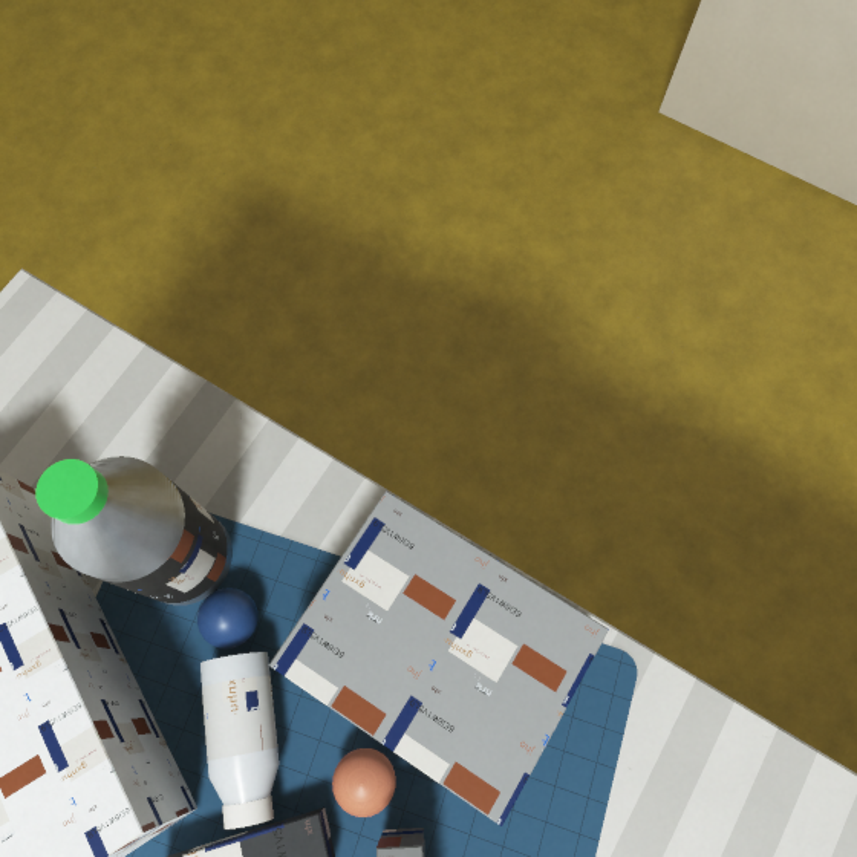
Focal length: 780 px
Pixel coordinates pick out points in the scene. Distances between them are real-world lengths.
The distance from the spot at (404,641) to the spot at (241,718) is 117 mm.
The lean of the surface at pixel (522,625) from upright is 90°.
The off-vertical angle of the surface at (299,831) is 90°.
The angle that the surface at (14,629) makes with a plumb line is 90°.
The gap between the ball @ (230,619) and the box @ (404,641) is 33 mm.
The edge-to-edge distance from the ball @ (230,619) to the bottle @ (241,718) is 7 mm.
